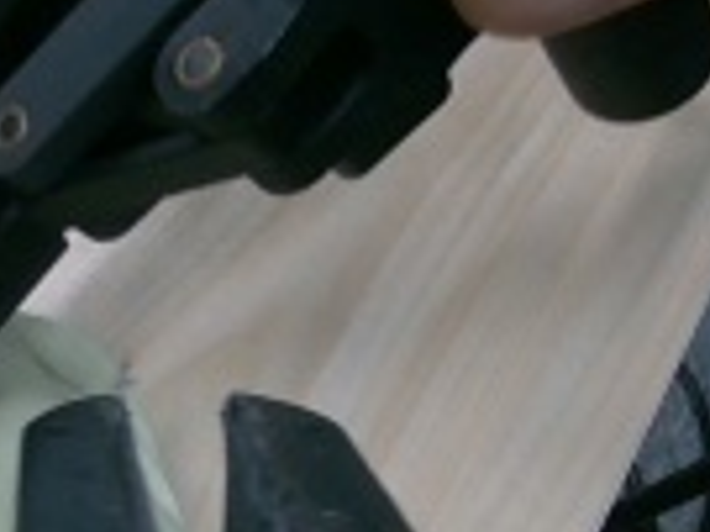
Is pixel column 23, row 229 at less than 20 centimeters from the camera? Yes.
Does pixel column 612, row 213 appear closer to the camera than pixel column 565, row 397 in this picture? No.
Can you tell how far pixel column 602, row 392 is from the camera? About 21.5 centimeters.
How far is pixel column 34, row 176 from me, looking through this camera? About 11.4 centimeters.
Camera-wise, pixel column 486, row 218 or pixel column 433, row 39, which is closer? Looks like pixel column 433, row 39.
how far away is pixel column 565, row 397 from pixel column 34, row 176 12.4 centimeters or so.
